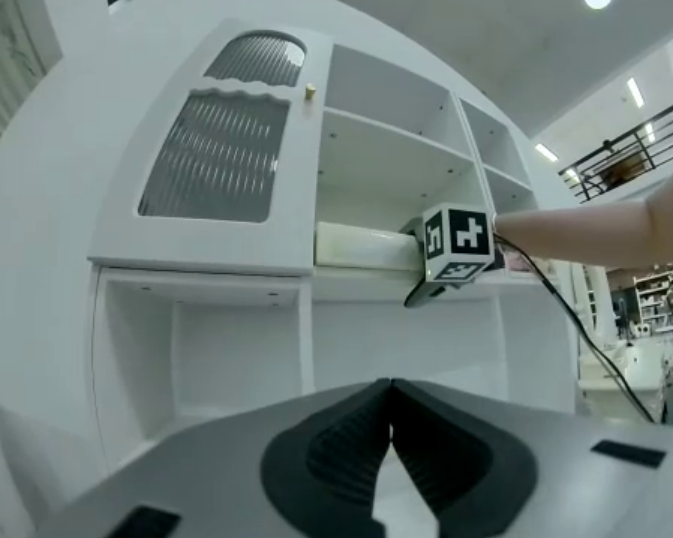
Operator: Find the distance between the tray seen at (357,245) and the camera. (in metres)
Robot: 0.316 m
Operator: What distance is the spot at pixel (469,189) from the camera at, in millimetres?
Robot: 479 mm
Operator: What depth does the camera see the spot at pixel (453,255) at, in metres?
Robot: 0.219 m
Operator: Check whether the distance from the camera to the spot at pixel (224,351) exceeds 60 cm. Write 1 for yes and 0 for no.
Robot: 0
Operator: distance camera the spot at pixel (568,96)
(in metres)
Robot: 2.213 m
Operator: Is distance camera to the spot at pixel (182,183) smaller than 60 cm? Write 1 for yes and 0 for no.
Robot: 1
